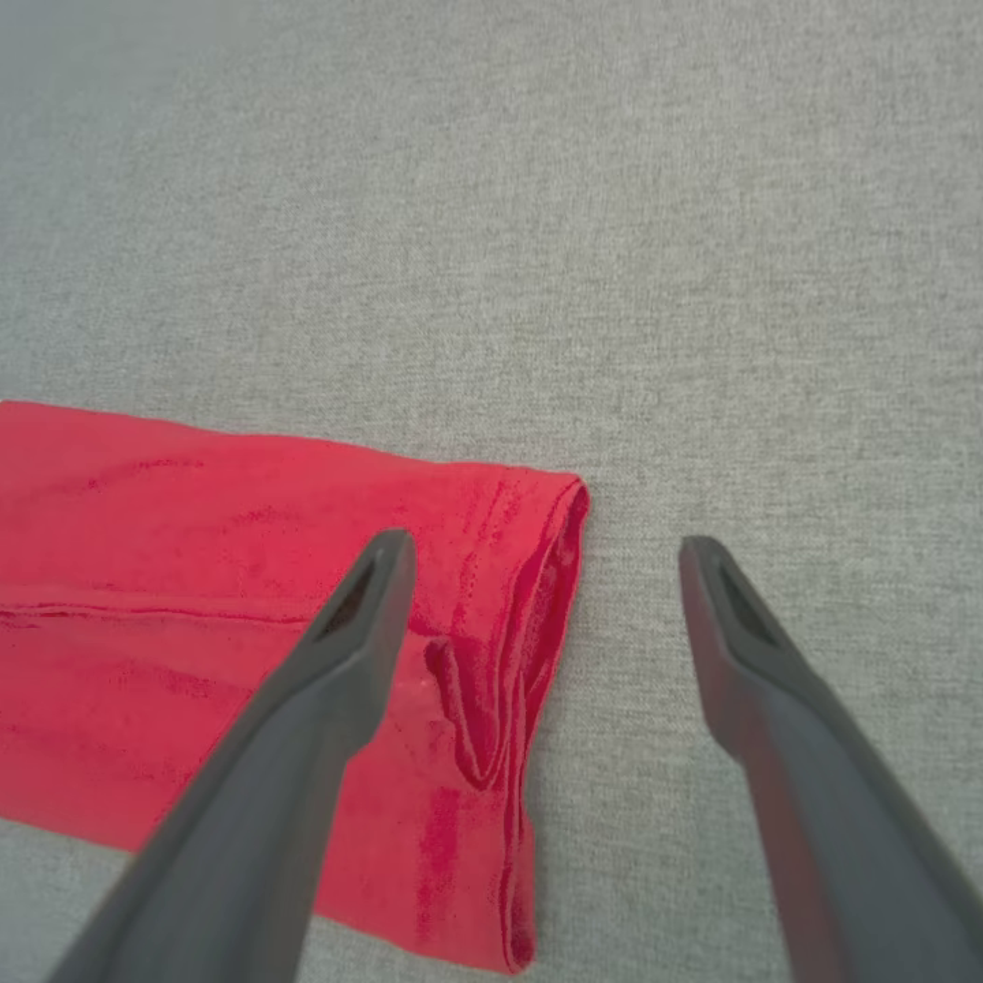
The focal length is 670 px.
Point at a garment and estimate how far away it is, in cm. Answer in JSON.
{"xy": [3, 595], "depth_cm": 22.8}
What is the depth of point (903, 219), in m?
0.175
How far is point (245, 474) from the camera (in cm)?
20.9
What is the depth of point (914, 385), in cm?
16.3
